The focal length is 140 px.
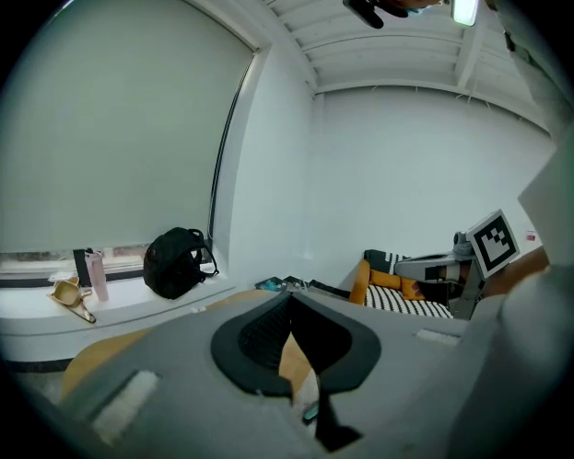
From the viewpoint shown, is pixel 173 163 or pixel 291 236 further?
pixel 291 236

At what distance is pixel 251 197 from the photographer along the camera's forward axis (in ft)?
3.296

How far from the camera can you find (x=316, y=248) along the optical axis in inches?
66.39

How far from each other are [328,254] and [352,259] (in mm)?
284

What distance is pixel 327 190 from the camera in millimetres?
1577

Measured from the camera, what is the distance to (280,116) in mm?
1055

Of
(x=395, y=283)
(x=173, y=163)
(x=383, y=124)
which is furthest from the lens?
(x=383, y=124)

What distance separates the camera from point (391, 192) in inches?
48.00

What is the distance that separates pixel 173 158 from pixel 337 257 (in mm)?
1744

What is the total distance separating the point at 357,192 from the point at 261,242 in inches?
45.05

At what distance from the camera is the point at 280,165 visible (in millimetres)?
1200

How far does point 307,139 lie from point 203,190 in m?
1.334

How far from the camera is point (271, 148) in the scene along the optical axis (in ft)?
3.485

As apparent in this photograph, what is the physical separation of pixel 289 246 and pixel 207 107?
1.515m

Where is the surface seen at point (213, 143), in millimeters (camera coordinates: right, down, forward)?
(-546, -639, 858)

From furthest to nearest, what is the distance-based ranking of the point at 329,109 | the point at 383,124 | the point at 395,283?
the point at 329,109
the point at 383,124
the point at 395,283

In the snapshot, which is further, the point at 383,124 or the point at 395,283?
the point at 383,124

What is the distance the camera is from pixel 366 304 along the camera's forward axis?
0.839 meters

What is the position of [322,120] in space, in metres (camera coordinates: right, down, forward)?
(0.476, -1.448, 1.520)

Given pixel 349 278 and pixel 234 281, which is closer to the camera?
pixel 234 281

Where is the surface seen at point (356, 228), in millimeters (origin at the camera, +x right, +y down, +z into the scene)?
(756, -8, 1436)

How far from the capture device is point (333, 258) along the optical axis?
1.586m

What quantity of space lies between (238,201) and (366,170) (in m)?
1.350
